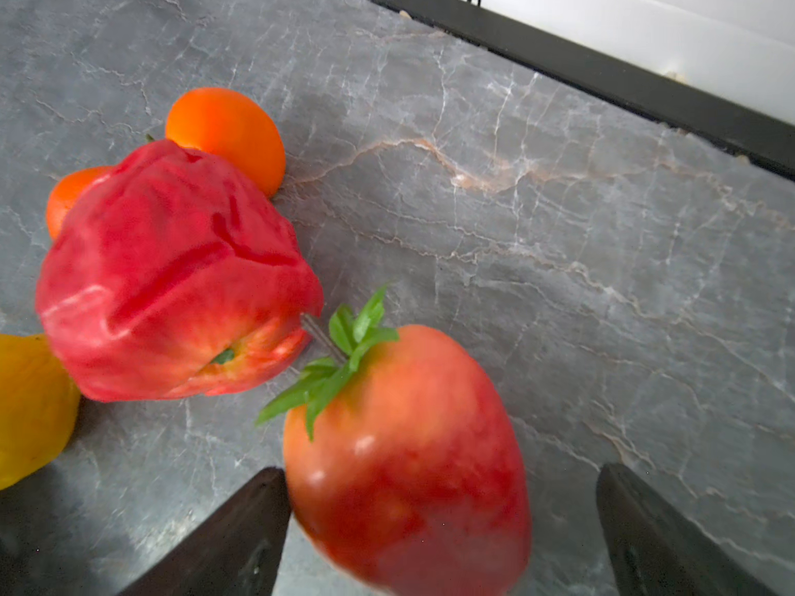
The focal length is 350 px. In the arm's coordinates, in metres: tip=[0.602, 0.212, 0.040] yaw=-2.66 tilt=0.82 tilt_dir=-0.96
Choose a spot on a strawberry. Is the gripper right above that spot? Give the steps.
Strawberry: at (402, 406)
Spot straight below the gripper: (444, 482)
Offset right in the picture: about -0.007 m
Offset up in the picture: about 0.018 m
Picture right, in the arm's axes = (cos(yaw), sin(yaw)) = (cos(-2.66), sin(-2.66)) = (-0.886, -0.463)
Picture up, in the arm's axes = (-sin(yaw), cos(yaw)) = (0.463, -0.886)
Move = offset right * picture right + offset up * picture up = -0.007 * (-0.886, -0.463) + 0.018 * (0.463, -0.886) = (0.015, -0.013) m
Goal = tip + move = (0.602, 0.212) + (0.015, -0.013) = (0.617, 0.199) m
Length of the move = sqrt(0.015^2 + (-0.013)^2) = 0.01985 m
Lined up (within 0.02 m)? 0.01985 < 0.02, so yes
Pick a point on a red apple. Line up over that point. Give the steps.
Red apple: at (172, 277)
Spot straight below the gripper: (444, 482)
Offset right in the picture: about -0.064 m
Offset up in the picture: about 0.046 m
Picture right, in the arm's axes = (cos(yaw), sin(yaw)) = (cos(-2.66), sin(-2.66)) = (-0.886, -0.463)
Picture up, in the arm's axes = (-sin(yaw), cos(yaw)) = (0.463, -0.886)
Move = offset right * picture right + offset up * picture up = -0.064 * (-0.886, -0.463) + 0.046 * (0.463, -0.886) = (0.078, -0.011) m
Goal = tip + move = (0.602, 0.212) + (0.078, -0.011) = (0.680, 0.201) m
Length of the move = sqrt(0.078^2 + (-0.011)^2) = 0.079 m
Lined up before the move (within 0.02 m)? 0.079 >= 0.02, so no
